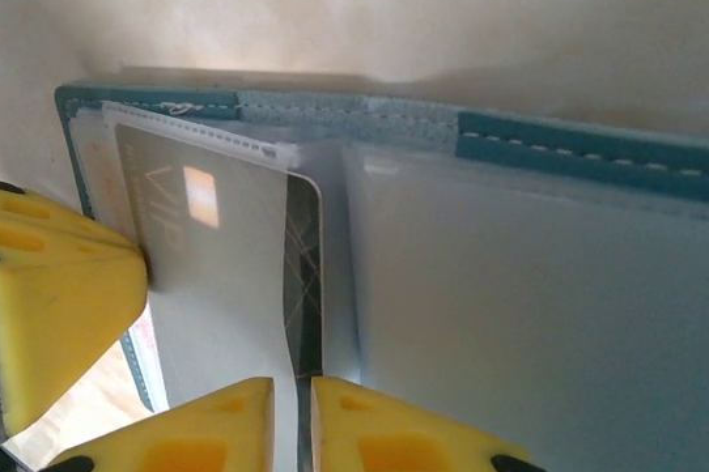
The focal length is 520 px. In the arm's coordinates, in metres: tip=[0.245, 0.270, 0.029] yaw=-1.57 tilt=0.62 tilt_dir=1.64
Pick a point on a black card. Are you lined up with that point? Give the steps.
Black card: at (302, 267)
Spot straight below the gripper: (313, 378)
Error right in the image ≈ -0.003 m
Error up in the image ≈ 0.024 m
Image right, in the arm's axes = (cos(yaw), sin(yaw)) = (cos(-1.57), sin(-1.57)) = (0.001, -1.000)
Image up, in the arm's axes = (-sin(yaw), cos(yaw)) = (1.000, 0.001)
Move = error right × image right + error up × image up = -0.003 × (0.001, -1.000) + 0.024 × (1.000, 0.001) = (0.024, 0.003) m
Target = tip + move = (0.245, 0.270) + (0.024, 0.003) = (0.269, 0.273) m
Distance to move = √(0.024² + 0.003²) = 0.024 m
Lined up (within 0.02 m)? 0.024 ≥ 0.02, so no
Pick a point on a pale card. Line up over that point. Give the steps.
Pale card: at (219, 281)
Spot straight below the gripper: (313, 378)
Error right in the image ≈ -0.024 m
Error up in the image ≈ 0.012 m
Image right, in the arm's axes = (cos(yaw), sin(yaw)) = (cos(-1.57), sin(-1.57)) = (0.001, -1.000)
Image up, in the arm's axes = (-sin(yaw), cos(yaw)) = (1.000, 0.001)
Move = error right × image right + error up × image up = -0.024 × (0.001, -1.000) + 0.012 × (1.000, 0.001) = (0.012, 0.024) m
Target = tip + move = (0.245, 0.270) + (0.012, 0.024) = (0.257, 0.294) m
Distance to move = √(0.012² + 0.024²) = 0.027 m
Lined up already (within 0.02 m)? 0.027 ≥ 0.02, so no
